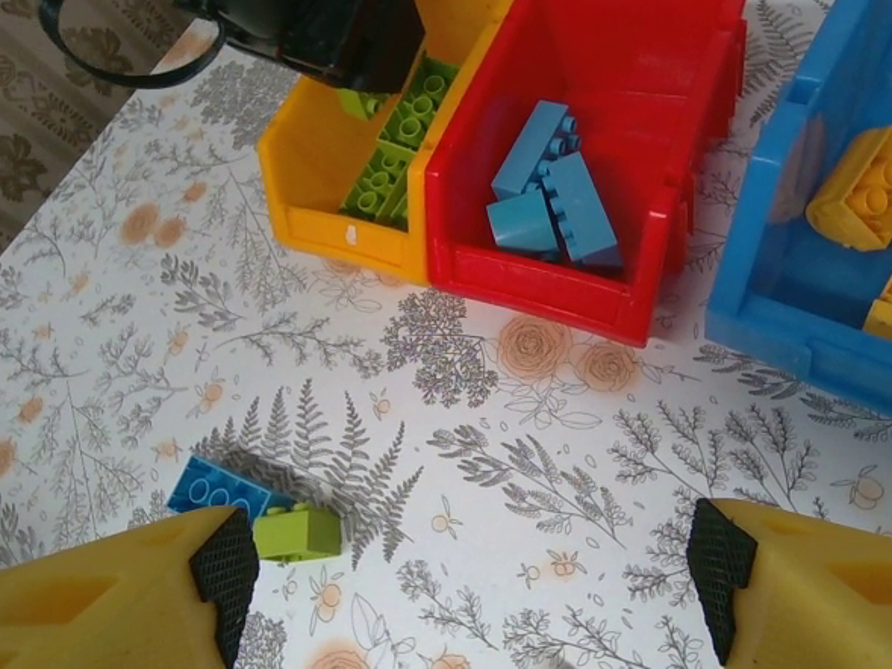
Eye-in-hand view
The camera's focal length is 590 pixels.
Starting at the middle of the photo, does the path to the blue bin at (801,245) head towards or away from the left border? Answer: Away from
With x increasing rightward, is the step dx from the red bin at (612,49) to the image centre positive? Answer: No
